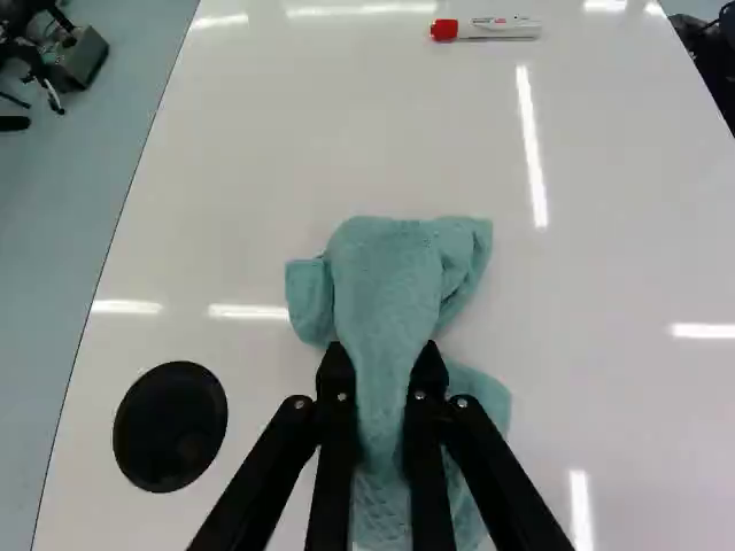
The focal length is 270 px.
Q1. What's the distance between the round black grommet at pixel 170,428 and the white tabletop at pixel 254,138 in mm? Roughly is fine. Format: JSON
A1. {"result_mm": 269}

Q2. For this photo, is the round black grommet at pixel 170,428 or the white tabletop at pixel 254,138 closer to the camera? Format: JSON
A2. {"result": "round black grommet"}

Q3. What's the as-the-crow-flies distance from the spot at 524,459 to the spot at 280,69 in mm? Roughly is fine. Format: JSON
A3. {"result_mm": 435}

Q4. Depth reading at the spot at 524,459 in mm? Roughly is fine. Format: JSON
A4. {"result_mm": 181}

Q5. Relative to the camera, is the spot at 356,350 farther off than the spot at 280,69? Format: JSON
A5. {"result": false}

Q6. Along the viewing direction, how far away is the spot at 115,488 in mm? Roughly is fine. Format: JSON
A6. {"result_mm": 189}

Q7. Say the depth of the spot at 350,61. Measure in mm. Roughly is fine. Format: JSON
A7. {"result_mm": 304}

